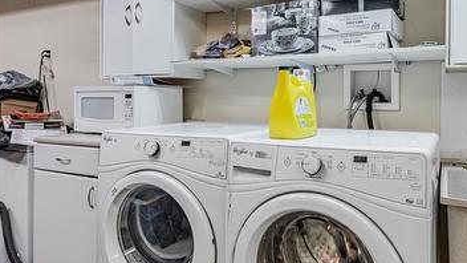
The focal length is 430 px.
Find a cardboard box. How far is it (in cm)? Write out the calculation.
Location: (362, 23)
Edge pixels: (319, 24), (402, 23)
Apparent size = √((402 − 319)² + (24 − 23)²) = 83 px
Actual size ≈ 34.3 cm
Distance = focal length × actual size ÷ apparent size = 430 × 34.3 ÷ 83 = 177.7 cm
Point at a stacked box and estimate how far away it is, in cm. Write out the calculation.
Location: (361, 20)
Edge pixels: (319, 29), (402, 12)
Apparent size = √((402 − 319)² + (29 − 12)²) = 85 px
Actual size ≈ 35.0 cm
Distance = focal length × actual size ÷ apparent size = 430 × 35.0 ÷ 85 = 177.1 cm
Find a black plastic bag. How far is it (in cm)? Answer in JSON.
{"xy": [1, 92], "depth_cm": 269.2}
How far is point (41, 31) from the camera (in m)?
3.054
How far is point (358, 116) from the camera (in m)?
2.019
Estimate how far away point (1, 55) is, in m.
3.257
